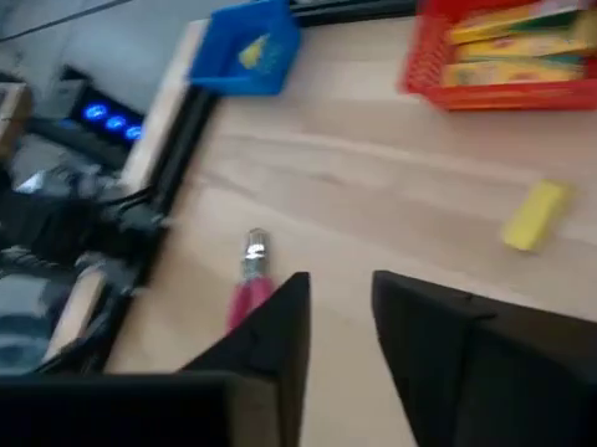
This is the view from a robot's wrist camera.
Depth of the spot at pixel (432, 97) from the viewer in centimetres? 34.3 cm
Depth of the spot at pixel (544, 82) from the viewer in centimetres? 28.1 cm
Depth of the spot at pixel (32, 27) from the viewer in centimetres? 488.7 cm
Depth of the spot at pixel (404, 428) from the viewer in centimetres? 30.6 cm
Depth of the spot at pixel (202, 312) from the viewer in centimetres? 49.0 cm
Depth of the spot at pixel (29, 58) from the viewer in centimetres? 486.6 cm
